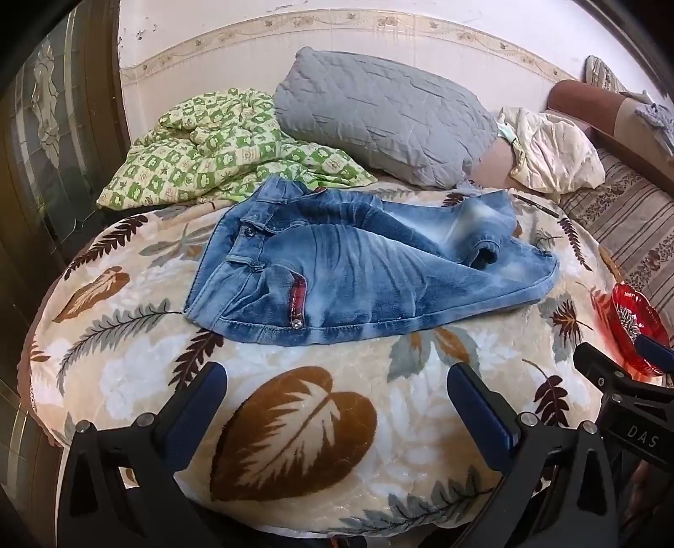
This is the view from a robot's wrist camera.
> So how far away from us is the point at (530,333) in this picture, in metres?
Around 0.243 metres.
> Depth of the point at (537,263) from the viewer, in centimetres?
The point at (537,263) sits about 30.8 centimetres away.
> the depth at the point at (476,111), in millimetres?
Maybe 495 millimetres.
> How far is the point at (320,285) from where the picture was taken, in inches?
10.8 inches from the camera.
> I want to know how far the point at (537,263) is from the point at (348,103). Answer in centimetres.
52.5 centimetres or so.
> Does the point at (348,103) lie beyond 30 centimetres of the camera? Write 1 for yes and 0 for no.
1
